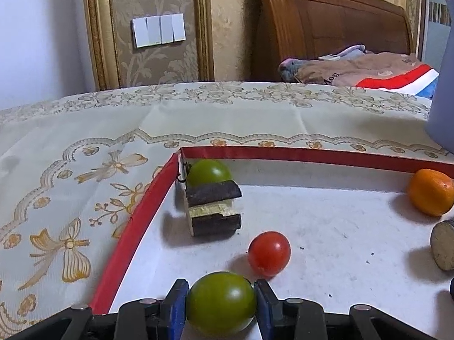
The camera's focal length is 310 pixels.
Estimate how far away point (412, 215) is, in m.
0.22
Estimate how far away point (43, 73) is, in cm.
72.2
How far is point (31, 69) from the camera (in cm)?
69.1
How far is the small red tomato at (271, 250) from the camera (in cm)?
18.6
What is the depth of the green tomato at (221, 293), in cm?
14.0
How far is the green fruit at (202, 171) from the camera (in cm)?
23.8
